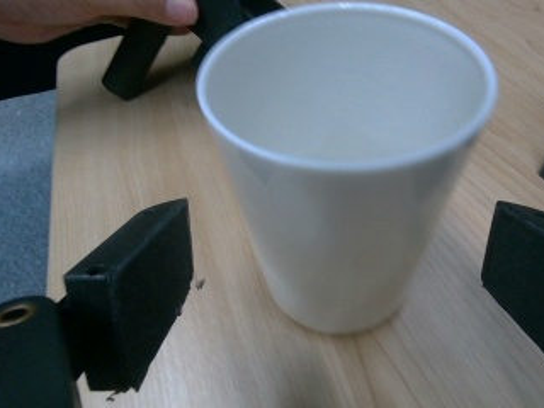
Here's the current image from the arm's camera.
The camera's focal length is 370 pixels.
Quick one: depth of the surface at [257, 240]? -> 0.115 m.
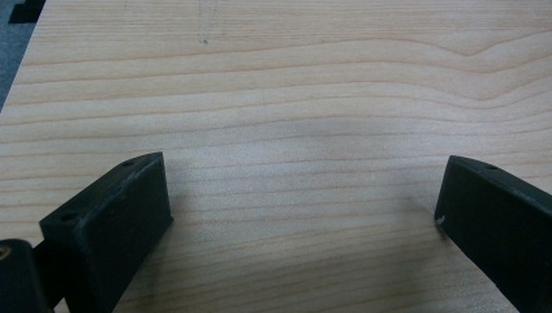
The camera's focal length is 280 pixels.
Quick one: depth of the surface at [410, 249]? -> 0.099 m.
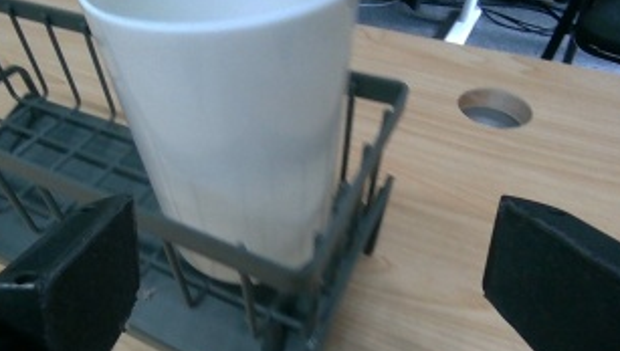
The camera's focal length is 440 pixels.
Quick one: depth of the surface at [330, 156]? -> 0.135 m.
